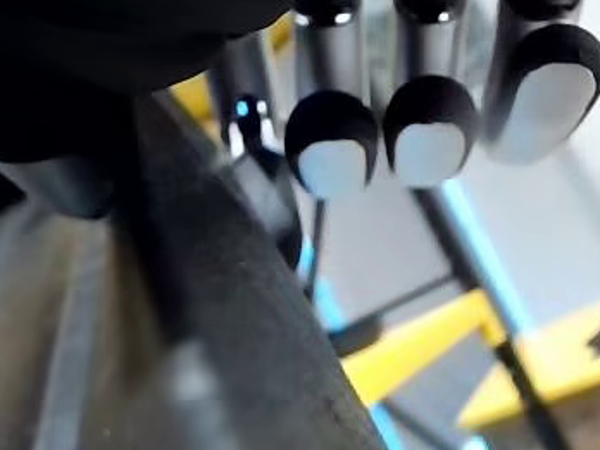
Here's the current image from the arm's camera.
Q1. how far is the spot at (249, 411) from the spot at (325, 140) in real life
A1. Around 6.0cm.

Q2. Please determine how far apart the spot at (85, 171) and the spot at (421, 49) are.
A2. Around 7.6cm.

Q3. please estimate depth for the spot at (85, 171)
A3. Around 9.2cm.

Q4. Depth of the spot at (325, 140) from the viewer?
A4. Around 11.2cm.

Q5. Which object has the greater depth, the spot at (535, 128) or the spot at (249, 411)?
A5. The spot at (535, 128).

Q6. Distance of the spot at (71, 228) from the lens?
A6. Around 11.2cm.

Q7. For this image, determine the depth of the spot at (306, 426).
A7. Around 7.1cm.

